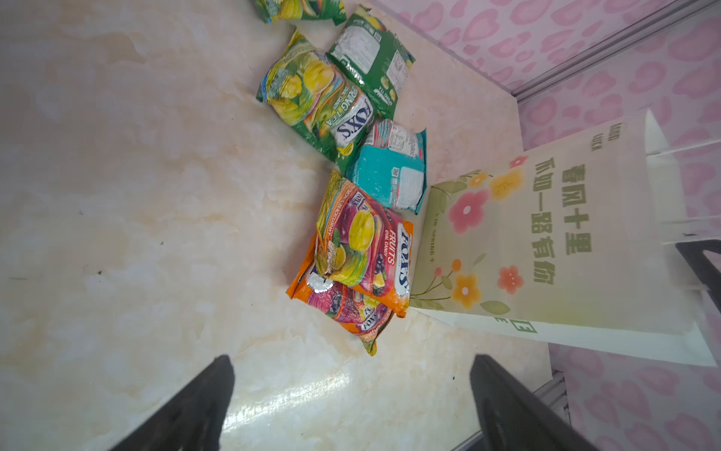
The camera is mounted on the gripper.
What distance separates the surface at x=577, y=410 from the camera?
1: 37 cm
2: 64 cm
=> 2
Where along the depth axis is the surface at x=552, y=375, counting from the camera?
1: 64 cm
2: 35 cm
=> 1
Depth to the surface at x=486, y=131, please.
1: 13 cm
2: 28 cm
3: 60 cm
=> 3
